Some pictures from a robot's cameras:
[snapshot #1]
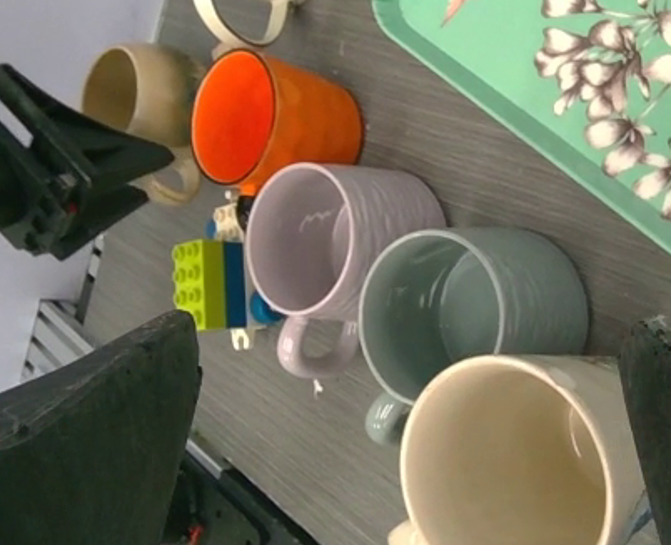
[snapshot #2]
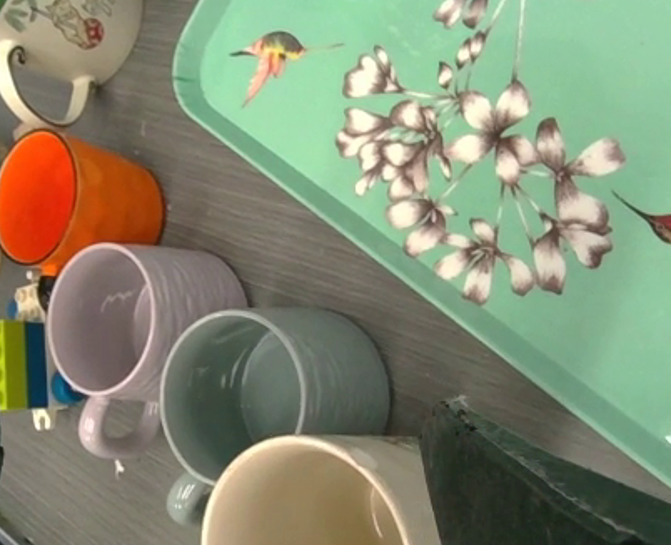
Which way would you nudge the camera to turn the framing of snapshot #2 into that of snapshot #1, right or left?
left
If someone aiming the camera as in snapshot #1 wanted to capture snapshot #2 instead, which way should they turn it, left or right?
right
